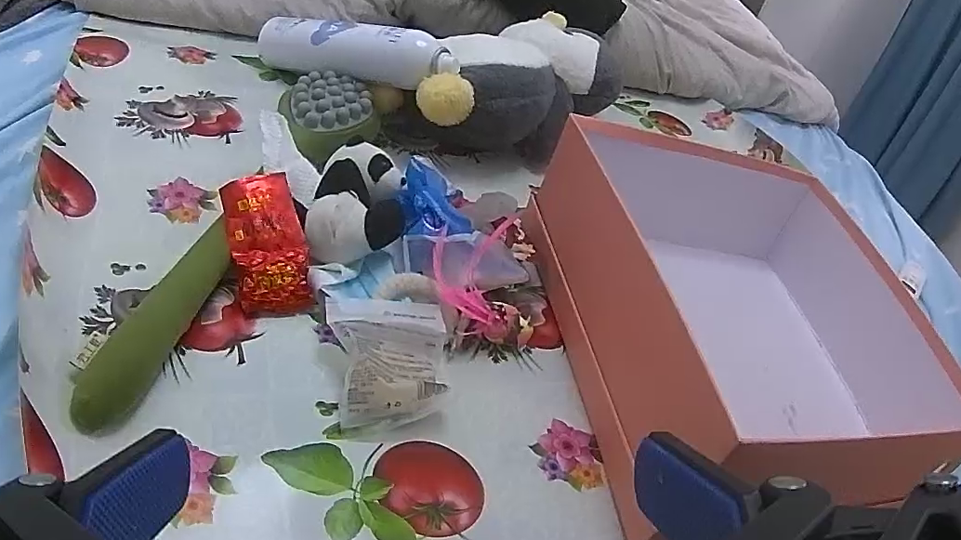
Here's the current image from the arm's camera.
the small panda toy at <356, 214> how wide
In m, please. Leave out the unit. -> 0.066
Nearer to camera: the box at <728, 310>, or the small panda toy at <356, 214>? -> small panda toy
